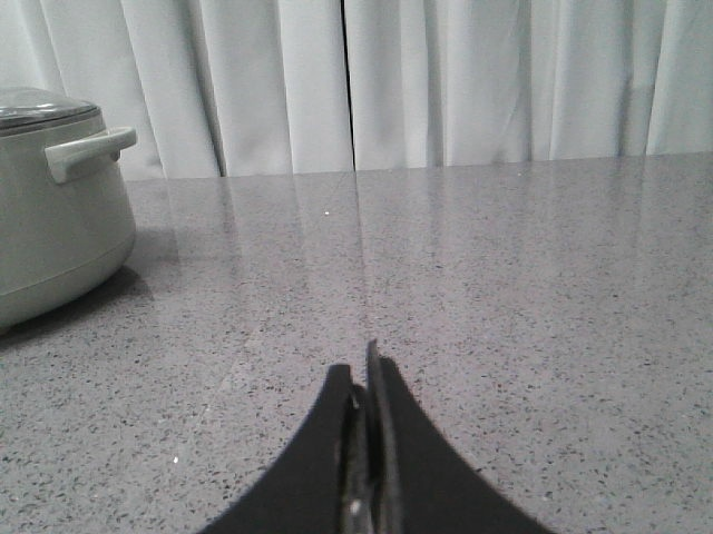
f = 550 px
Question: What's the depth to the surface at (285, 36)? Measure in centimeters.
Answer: 71.9 cm.

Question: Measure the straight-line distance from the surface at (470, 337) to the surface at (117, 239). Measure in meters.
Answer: 0.277 m.

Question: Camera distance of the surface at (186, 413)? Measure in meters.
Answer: 0.285 m.

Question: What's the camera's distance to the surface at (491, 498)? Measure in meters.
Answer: 0.067 m.

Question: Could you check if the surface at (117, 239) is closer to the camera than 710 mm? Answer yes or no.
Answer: Yes.

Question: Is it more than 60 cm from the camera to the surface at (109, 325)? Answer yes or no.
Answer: No.

